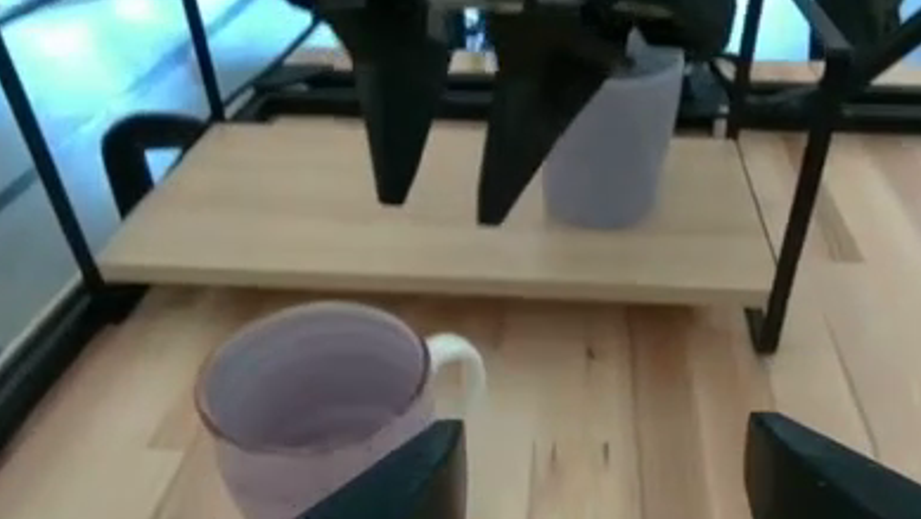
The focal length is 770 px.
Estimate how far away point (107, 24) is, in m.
3.298
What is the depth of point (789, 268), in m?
0.420
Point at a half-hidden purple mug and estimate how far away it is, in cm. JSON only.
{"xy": [316, 387], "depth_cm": 32.2}
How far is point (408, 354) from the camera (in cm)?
30.4
